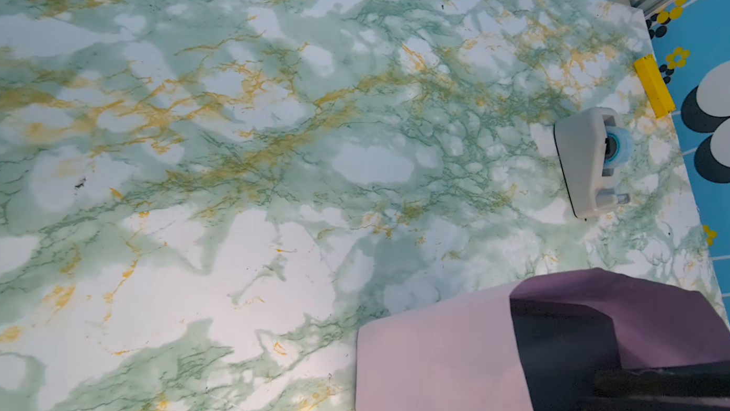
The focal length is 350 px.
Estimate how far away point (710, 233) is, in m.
0.589
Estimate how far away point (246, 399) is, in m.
0.262
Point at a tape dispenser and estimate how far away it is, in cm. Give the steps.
Location: (589, 161)
Edge pixels: (586, 109), (609, 209)
Apparent size = sqrt((609 - 586)**2 + (209 - 109)**2) = 103 px
Real size ~ 11.3 cm
Distance = focal length * real size / apparent size = 350 * 11.3 / 103 = 38.4 cm
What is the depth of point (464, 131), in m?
0.392
